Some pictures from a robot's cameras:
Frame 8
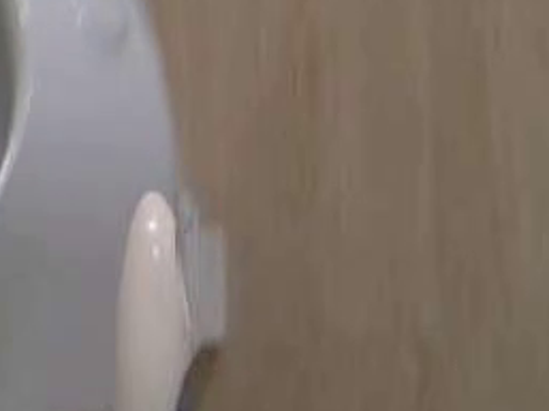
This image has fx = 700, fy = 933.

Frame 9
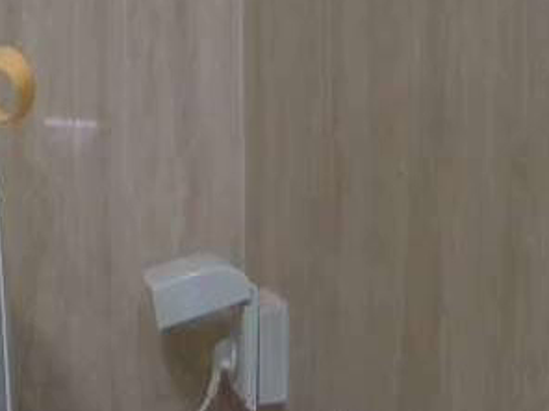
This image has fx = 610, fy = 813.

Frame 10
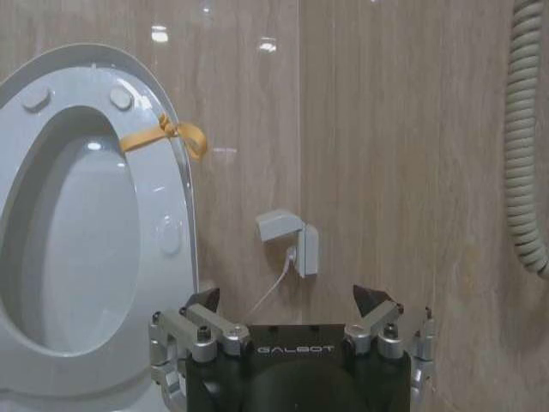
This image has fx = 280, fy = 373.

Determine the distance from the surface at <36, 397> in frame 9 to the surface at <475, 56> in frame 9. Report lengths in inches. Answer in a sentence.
The distance is about 22.1in.
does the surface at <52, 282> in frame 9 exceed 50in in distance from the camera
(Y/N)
N
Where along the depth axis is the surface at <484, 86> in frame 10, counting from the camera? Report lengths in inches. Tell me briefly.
About 12.5in.
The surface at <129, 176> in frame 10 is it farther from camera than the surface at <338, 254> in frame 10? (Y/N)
N
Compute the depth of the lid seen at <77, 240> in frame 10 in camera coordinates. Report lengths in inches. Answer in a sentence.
It's about 19.1in away.
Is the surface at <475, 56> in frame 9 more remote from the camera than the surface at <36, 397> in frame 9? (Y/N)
N
